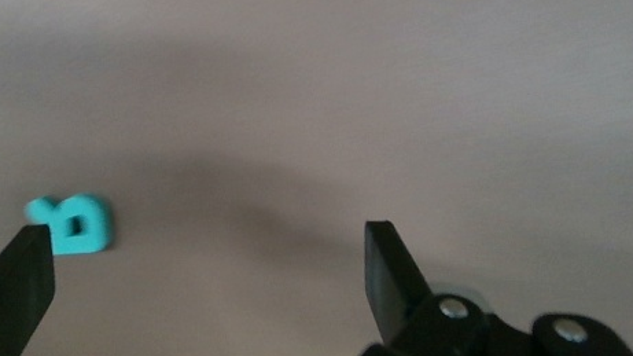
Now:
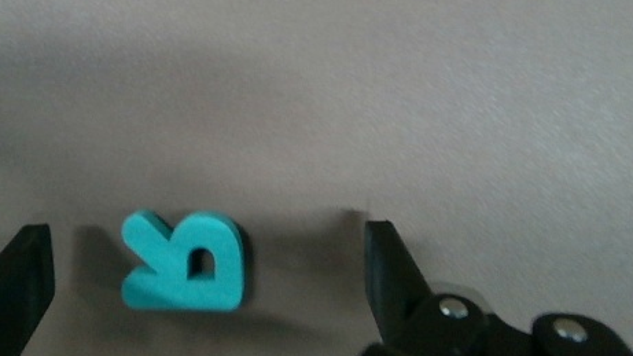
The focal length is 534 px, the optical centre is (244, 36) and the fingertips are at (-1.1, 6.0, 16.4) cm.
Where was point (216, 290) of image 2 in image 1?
[86, 242]
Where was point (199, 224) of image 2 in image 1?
[75, 202]
